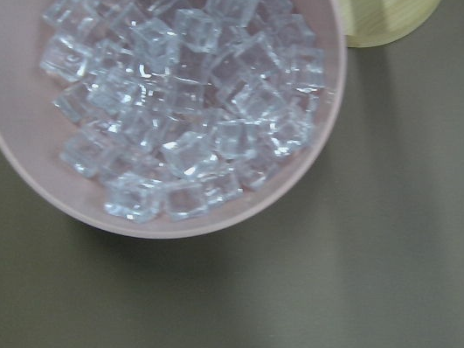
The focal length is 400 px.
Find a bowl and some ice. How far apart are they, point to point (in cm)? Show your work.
Bowl: pixel (34, 131), depth ≈ 24.0 cm
Ice: pixel (183, 197), depth ≈ 24.7 cm
Offset in the image plane ≈ 9.6 cm
Depth offset = 24.7 − 24.0 = 0.7 cm
Distance = √(offset in the image plane² + depth offset²) = √(9.6² + 0.7²) = 9.6 cm
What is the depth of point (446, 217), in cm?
32.2
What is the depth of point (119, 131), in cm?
26.2
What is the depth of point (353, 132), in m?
0.322
